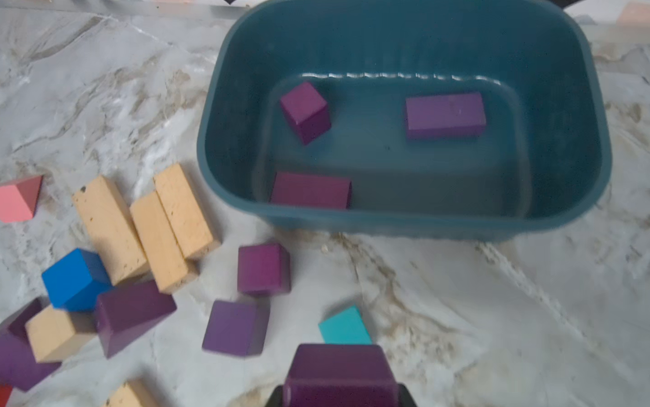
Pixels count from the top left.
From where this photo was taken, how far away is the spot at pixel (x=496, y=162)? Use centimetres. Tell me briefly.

Looks like 23.9 cm.

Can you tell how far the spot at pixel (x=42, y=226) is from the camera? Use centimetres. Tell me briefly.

About 27.4 cm from the camera.

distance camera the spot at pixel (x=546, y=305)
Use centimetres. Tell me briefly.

Close to 19.9 cm.

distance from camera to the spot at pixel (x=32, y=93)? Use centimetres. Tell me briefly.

33.3 cm, roughly.

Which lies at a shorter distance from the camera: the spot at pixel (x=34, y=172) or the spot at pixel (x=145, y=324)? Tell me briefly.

The spot at pixel (x=145, y=324) is closer to the camera.

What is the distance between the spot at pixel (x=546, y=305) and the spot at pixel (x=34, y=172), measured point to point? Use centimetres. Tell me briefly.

Around 43.7 cm, point to point.

